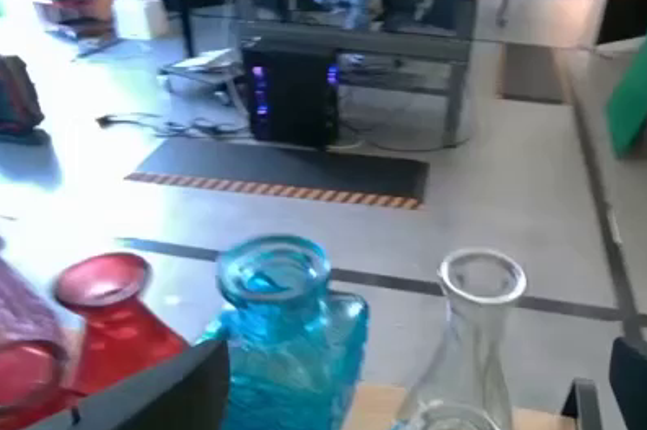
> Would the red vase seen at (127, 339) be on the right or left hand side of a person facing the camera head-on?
right
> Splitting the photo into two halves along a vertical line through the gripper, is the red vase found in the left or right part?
left
